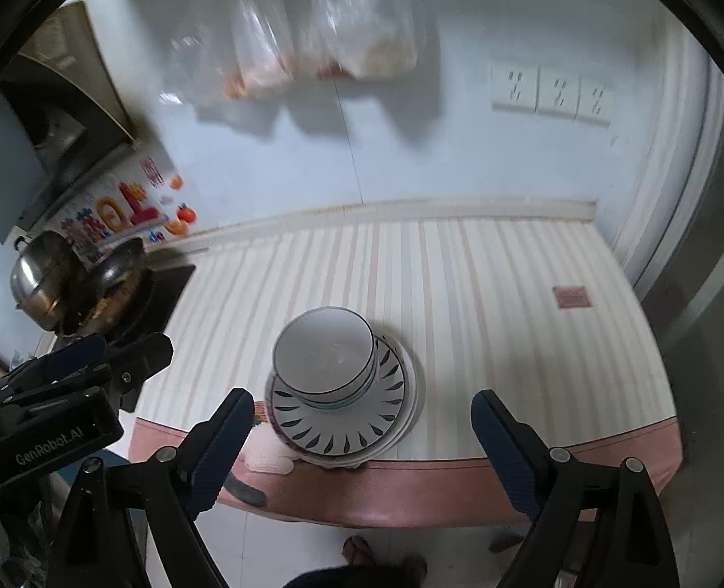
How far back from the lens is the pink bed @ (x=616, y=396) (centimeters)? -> This photo doesn't show any pink bed.
